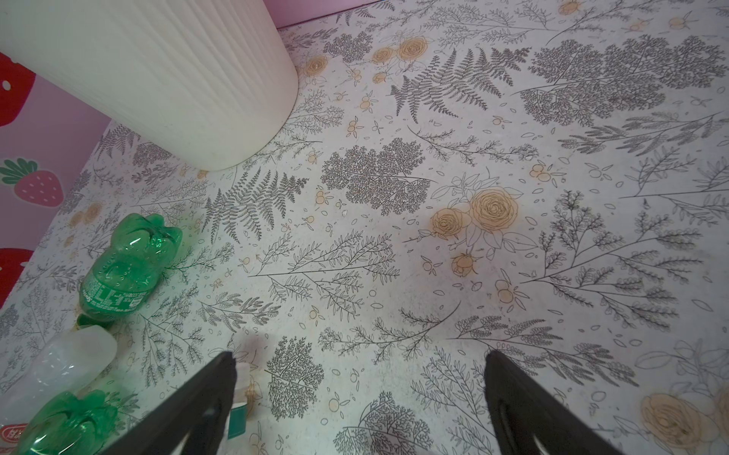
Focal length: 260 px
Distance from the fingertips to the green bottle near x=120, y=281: 31.8 centimeters.
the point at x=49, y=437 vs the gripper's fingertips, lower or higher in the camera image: Lower.
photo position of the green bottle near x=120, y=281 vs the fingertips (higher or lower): Higher.
